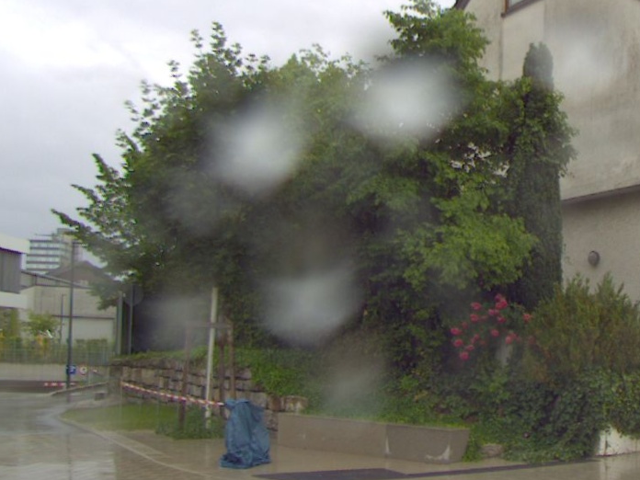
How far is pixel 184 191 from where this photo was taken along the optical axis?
45.2 feet

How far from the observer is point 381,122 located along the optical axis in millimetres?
13334

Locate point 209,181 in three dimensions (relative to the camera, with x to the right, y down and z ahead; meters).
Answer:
(-1.59, -0.81, 13.85)

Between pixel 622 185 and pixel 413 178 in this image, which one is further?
pixel 622 185

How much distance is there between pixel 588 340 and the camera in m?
10.6

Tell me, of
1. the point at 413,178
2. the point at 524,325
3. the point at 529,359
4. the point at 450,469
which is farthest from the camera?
the point at 413,178

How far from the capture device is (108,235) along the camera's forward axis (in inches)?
992

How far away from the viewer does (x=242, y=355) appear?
14.7 meters

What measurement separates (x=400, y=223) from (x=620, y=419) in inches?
148

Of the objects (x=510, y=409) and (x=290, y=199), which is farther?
(x=290, y=199)

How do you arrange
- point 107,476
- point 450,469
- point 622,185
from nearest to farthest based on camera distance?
point 107,476 → point 450,469 → point 622,185

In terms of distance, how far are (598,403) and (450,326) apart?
8.51 feet

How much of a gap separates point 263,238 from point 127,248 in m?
11.5

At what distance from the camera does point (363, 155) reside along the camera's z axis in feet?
42.3

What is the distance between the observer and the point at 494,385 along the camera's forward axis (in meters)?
11.5

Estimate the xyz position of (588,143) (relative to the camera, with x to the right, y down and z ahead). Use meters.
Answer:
(4.90, -1.70, 16.24)

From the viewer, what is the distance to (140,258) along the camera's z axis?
1016 inches

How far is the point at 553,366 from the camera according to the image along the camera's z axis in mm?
11096

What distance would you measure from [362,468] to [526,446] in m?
2.15

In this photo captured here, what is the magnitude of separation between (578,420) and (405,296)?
331 cm

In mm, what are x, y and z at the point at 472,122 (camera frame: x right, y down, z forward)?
(2165, -1587, 12791)

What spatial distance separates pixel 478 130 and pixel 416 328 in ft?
9.72

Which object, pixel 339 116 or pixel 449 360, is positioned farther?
pixel 449 360
